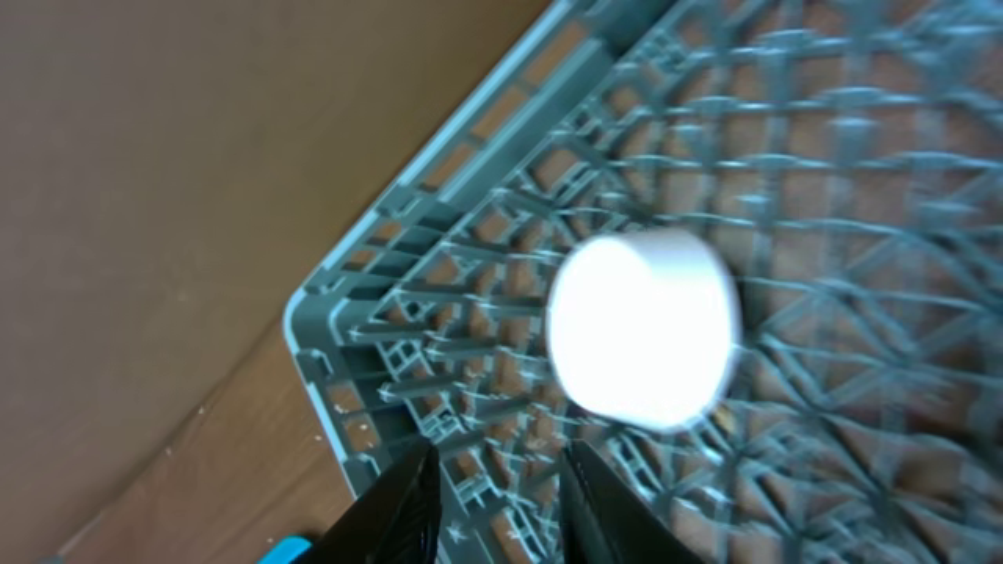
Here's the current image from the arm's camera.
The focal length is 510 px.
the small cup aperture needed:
4.3 inches
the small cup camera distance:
10.7 inches
